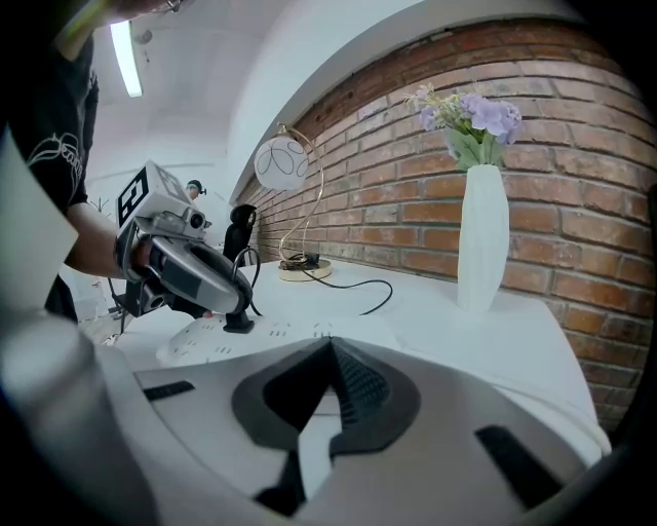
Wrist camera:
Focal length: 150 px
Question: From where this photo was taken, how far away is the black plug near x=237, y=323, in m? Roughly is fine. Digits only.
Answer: 0.14

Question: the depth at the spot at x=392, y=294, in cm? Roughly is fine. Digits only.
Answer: 28

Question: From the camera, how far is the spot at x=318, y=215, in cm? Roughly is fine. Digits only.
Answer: 65

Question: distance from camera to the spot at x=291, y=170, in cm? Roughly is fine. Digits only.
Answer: 31

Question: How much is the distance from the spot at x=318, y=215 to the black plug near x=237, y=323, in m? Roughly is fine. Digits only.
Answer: 0.58

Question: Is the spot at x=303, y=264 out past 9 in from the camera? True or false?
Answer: True.

